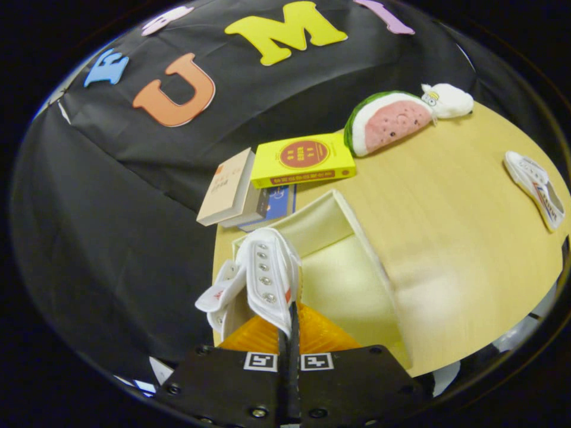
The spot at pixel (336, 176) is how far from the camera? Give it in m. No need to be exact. 0.46
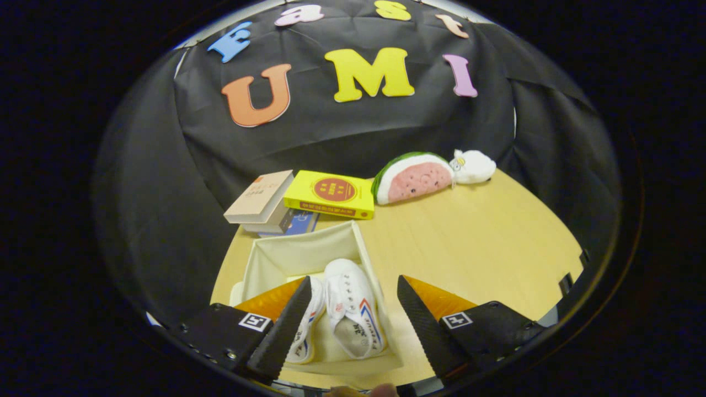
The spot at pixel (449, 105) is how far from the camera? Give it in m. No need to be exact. 0.65
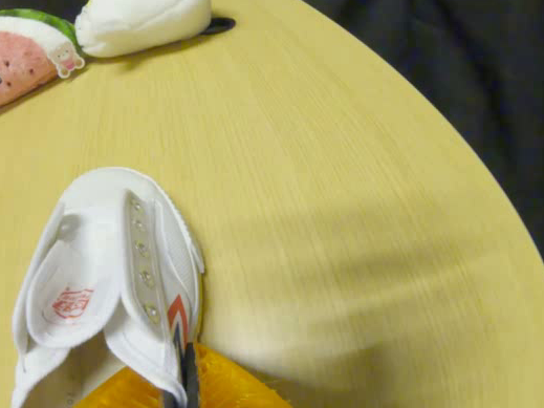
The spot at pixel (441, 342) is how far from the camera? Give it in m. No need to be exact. 0.14
